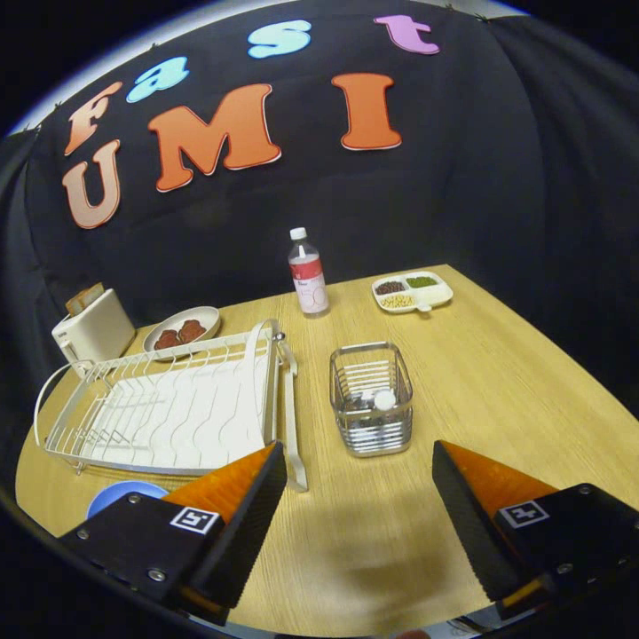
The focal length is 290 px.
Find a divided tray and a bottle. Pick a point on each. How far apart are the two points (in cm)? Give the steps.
Divided tray: at (412, 291), depth: about 53.2 cm
Bottle: at (308, 273), depth: about 48.9 cm
Gap across the image: about 19.0 cm
Depth gap = 53.2 - 48.9 = 4.3 cm
Straight-line distance = sqrt(gap across the image^2 + depth gap^2) = sqrt(19.0^2 + 4.3^2) = 19.5 cm
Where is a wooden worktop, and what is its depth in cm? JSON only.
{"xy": [532, 399], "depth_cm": 28.3}
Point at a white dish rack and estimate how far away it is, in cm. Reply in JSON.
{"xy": [169, 408], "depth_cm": 34.4}
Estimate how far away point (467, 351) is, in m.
0.39
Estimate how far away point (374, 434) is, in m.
0.24
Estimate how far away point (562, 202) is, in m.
0.54
